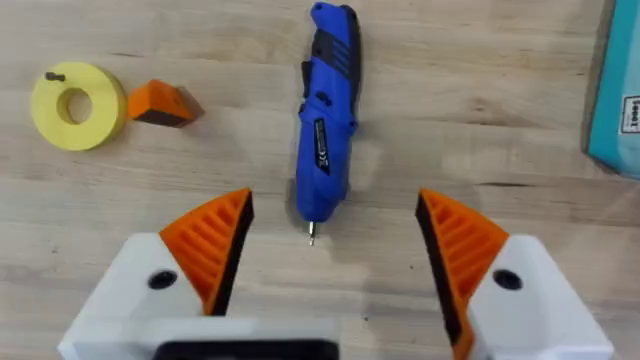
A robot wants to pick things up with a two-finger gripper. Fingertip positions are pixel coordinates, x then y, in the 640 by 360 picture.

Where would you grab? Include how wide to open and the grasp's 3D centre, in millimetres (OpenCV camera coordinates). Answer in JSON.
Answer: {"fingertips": [[56, 150], [79, 107]], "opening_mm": 51, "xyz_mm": [-264, -47, 376]}

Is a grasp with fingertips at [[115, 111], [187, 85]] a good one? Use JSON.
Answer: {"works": true}

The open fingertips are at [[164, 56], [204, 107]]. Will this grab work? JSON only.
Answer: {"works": false, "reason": "misses"}

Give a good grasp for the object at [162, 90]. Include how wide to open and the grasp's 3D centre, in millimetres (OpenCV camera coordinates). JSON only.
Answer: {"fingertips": [[120, 128], [185, 80]], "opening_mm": 71, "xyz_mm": [-149, -61, 317]}

